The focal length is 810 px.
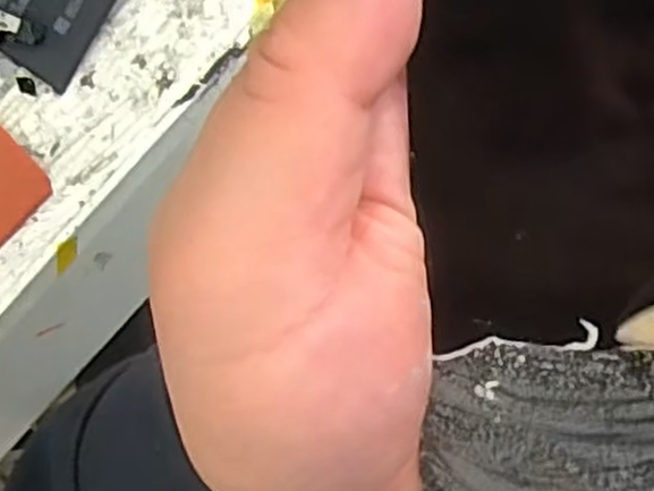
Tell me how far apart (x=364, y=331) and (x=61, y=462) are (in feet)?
0.322

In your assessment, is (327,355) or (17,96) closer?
(327,355)

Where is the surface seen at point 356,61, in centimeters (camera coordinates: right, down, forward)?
(0.4, -2.6, 11.5)

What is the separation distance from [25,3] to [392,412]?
0.265 m

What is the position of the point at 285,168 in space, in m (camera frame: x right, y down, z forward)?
(-0.006, -0.011, 0.117)

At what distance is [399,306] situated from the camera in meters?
0.131

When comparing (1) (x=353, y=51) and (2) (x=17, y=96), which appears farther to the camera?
(2) (x=17, y=96)

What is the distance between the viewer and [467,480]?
0.162m

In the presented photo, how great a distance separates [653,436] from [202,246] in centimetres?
9.3

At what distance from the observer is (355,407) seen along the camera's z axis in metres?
0.128

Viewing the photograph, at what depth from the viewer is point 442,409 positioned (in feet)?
0.513

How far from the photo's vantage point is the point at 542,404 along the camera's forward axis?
0.153m

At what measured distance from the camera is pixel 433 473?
0.163m

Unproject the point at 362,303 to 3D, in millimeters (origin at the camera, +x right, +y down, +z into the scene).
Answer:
(6, 9, 126)

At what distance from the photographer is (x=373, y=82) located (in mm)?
118

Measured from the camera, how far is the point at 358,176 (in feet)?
0.411

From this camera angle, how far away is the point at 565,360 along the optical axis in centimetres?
14.8

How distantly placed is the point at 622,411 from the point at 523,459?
0.071 ft
